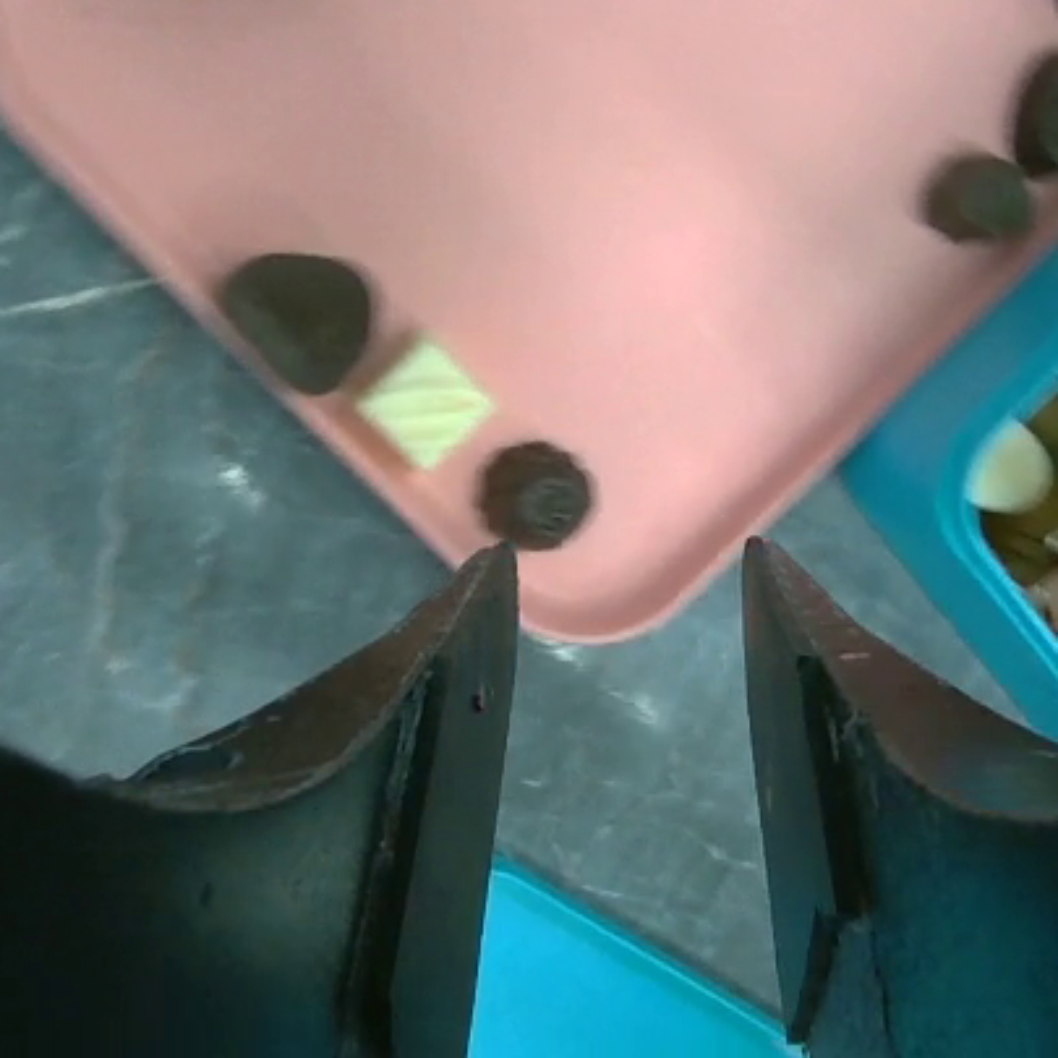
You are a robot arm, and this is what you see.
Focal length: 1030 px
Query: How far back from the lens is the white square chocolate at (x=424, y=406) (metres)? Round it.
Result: Around 0.24 m.
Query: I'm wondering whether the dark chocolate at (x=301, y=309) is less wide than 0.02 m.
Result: No.
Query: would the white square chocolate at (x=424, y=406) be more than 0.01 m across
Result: Yes.
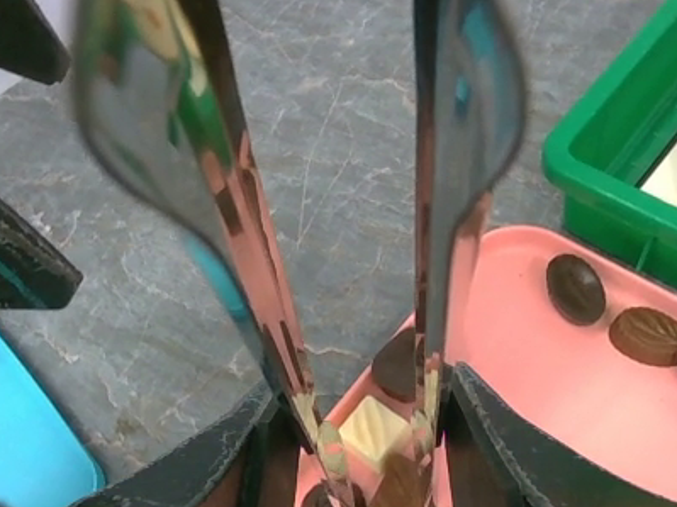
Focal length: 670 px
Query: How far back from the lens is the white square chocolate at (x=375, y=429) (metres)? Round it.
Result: Around 0.29 m.
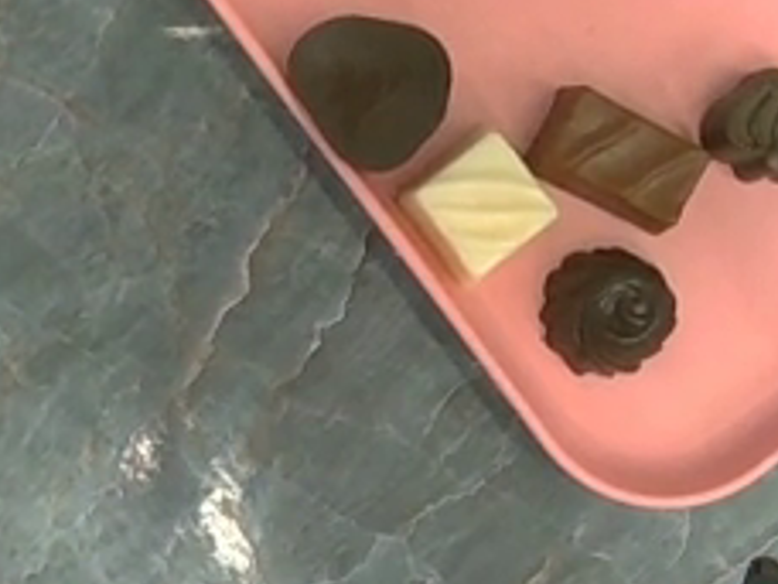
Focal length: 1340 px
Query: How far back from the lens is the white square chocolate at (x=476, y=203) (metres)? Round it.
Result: Around 0.28 m.
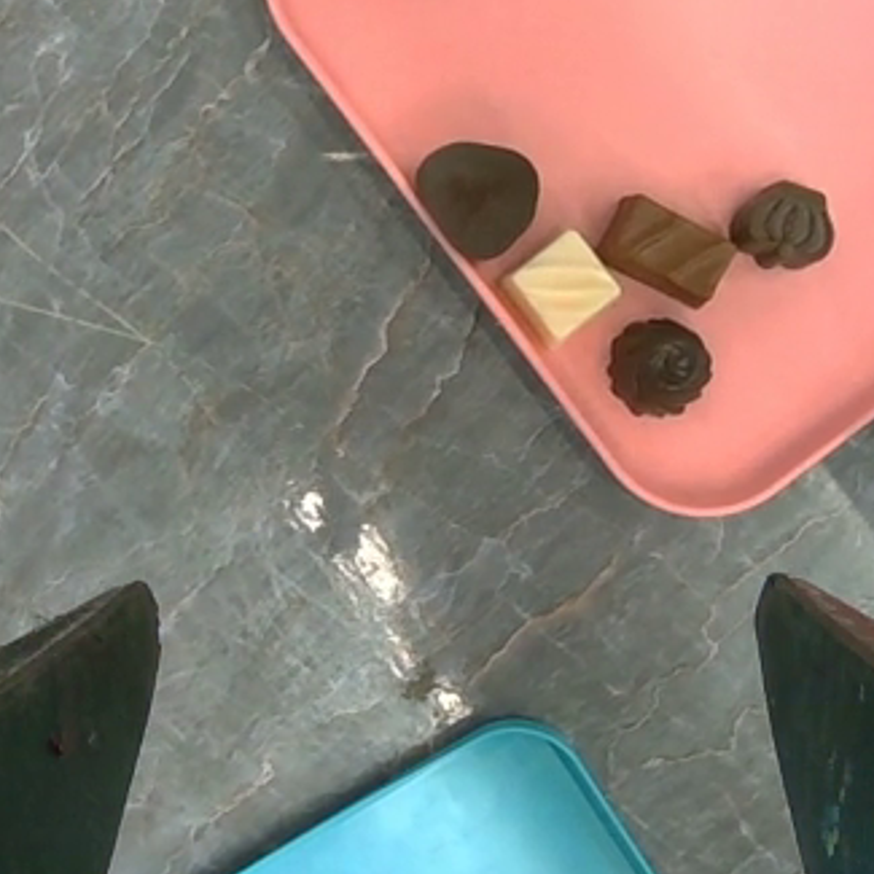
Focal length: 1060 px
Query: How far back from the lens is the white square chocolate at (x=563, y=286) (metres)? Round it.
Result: Around 0.29 m.
